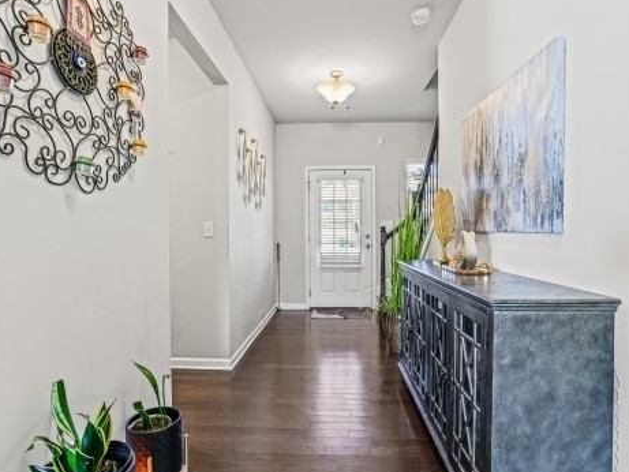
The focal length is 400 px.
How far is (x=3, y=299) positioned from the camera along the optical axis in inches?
41.9

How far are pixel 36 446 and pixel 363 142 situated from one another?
520 cm

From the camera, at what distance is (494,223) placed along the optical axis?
2166 mm

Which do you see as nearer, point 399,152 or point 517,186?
point 517,186

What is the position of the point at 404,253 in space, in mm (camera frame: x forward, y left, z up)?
(3578, -822, -156)

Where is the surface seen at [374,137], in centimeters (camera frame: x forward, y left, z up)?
(573, -87, 143)

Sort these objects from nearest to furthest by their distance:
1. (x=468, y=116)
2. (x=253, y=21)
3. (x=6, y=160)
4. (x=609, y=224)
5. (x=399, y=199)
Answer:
(x=6, y=160) < (x=609, y=224) < (x=468, y=116) < (x=253, y=21) < (x=399, y=199)

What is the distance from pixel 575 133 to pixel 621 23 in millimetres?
371

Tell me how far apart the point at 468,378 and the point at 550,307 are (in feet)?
1.43

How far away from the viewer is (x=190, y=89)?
3.33 meters

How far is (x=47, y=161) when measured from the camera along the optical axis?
48.3 inches

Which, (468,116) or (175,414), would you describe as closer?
(175,414)

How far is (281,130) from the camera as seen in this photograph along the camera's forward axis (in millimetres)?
5835

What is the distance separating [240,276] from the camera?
3735 millimetres

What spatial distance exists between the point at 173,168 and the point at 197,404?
73.9 inches

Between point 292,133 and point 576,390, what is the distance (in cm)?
511

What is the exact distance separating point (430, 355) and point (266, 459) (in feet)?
3.24

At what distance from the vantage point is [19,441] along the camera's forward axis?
112 cm

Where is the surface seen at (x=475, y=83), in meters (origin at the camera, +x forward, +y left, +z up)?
(2.51, -1.03, 0.97)

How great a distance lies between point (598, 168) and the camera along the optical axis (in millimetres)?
1342

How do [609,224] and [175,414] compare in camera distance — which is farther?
[175,414]

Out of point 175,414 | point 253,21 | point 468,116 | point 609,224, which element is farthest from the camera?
point 253,21

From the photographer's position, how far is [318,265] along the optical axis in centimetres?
581
